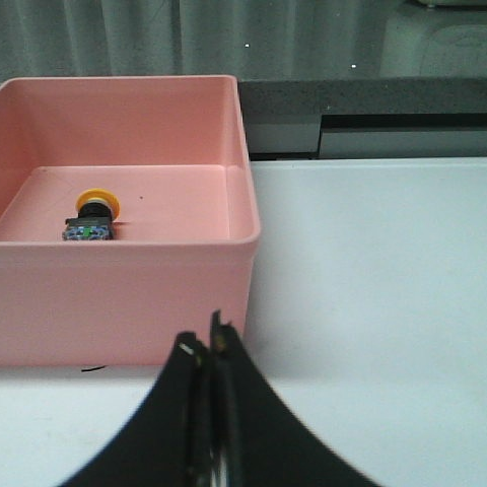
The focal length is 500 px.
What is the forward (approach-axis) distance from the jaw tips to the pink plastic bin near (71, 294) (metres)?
0.154
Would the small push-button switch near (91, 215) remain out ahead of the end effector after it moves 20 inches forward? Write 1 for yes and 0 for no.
0
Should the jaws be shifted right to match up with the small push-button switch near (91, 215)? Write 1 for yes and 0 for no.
0
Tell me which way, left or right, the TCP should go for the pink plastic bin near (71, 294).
left
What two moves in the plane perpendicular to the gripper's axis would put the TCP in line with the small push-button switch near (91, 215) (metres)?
0.096 to the left and 0.065 down
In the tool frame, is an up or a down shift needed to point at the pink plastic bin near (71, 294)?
down
